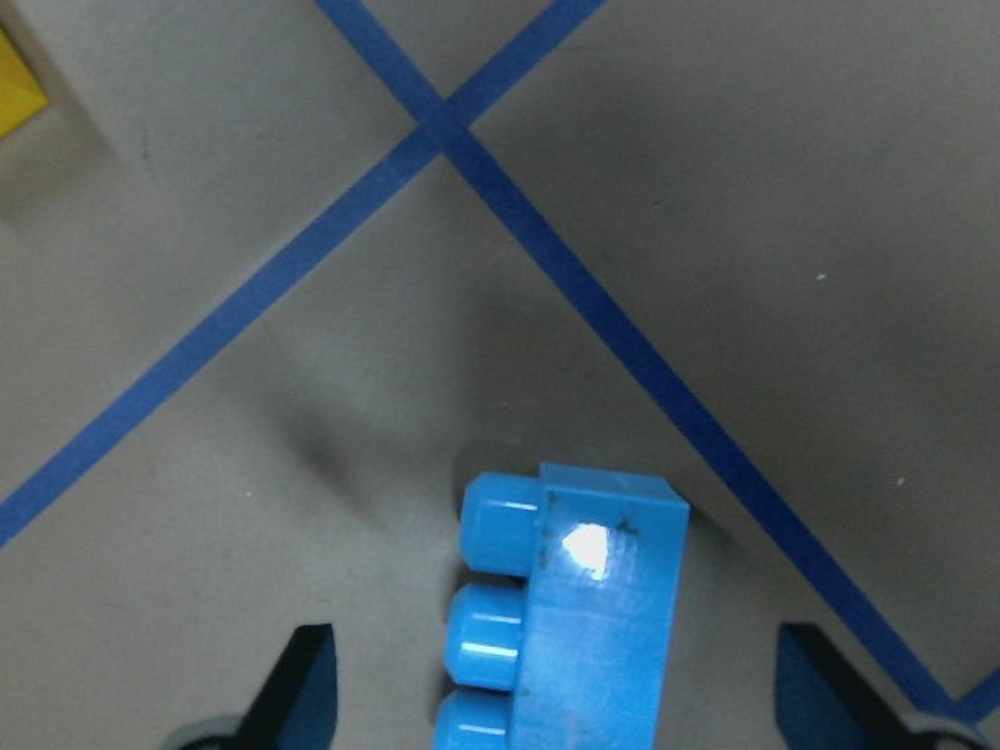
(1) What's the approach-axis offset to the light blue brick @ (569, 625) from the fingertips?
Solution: 25 millimeters in the pointing direction.
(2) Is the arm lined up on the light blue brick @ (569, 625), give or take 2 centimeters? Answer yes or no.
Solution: Yes.
